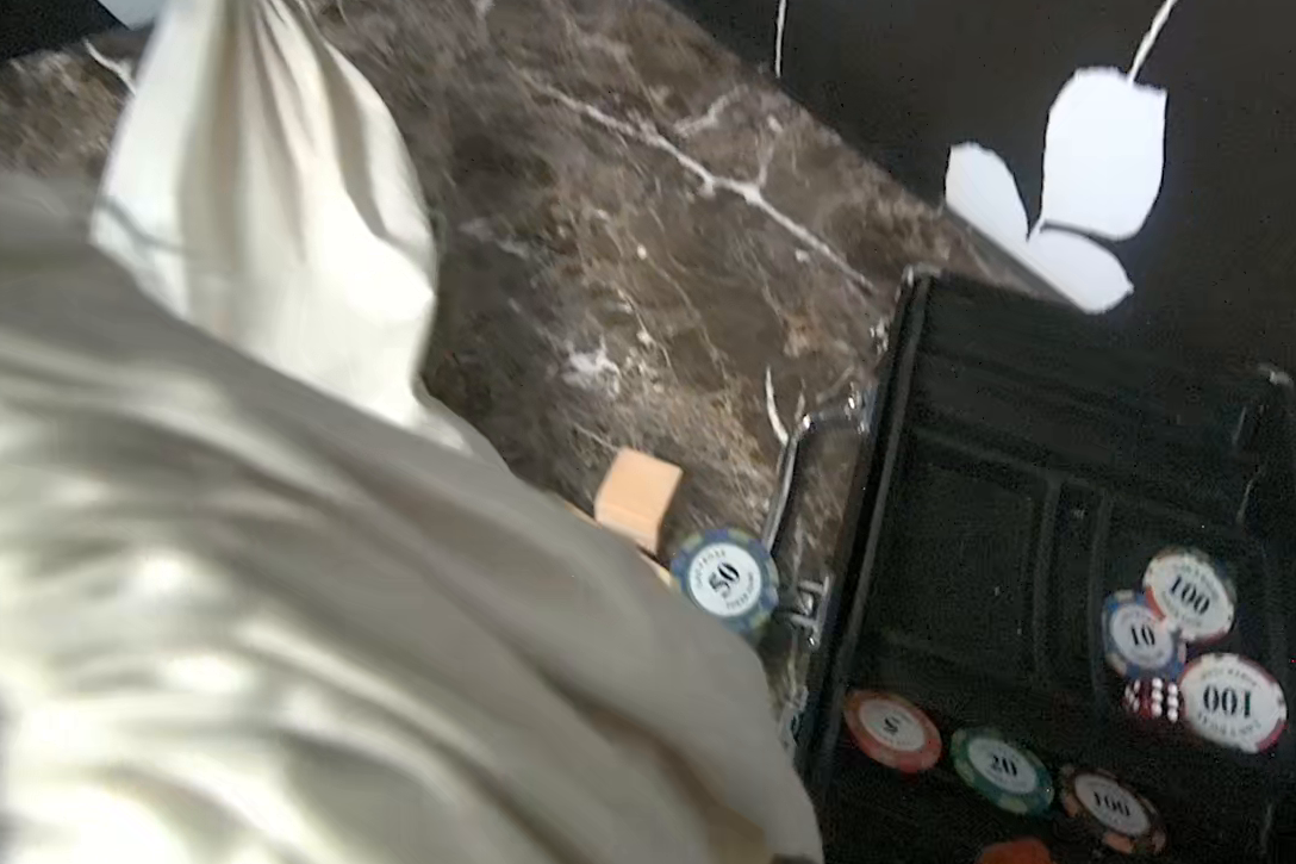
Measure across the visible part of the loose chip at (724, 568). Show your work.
Actual size ≈ 4.0 cm
Endpoints: (685, 540), (776, 607)
Size in the image = sqrt((776 - 685)^2 + (607 - 540)^2) = 113 px
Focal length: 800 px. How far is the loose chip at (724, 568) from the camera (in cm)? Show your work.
Depth = focal length * actual size / size in the image = 800 * 4.0 / 113 = 28.3 cm
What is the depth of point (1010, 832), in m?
0.303
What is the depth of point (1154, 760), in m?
0.322
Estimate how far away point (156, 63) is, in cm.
32.3
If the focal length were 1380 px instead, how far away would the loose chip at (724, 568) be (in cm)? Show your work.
Depth = focal length * actual size / size in the image = 1380 * 4.0 / 113 = 48.8 cm
